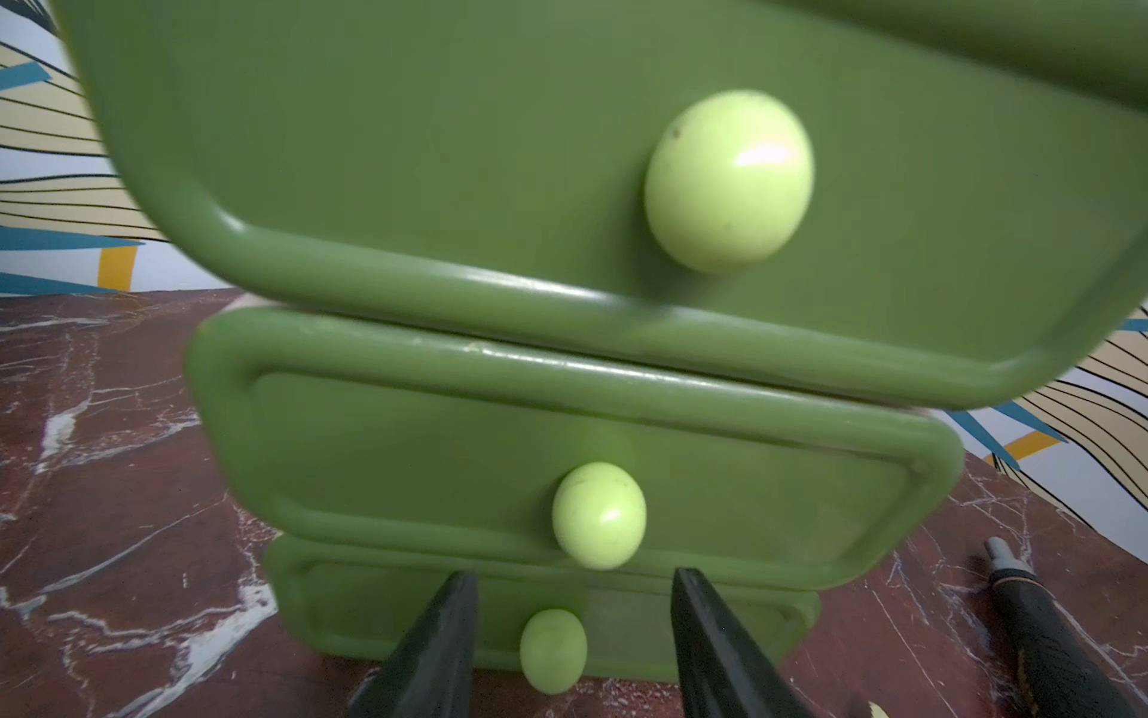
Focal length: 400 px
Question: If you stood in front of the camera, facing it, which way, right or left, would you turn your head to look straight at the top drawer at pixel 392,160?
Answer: right

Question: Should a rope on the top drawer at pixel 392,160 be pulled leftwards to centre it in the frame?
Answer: no

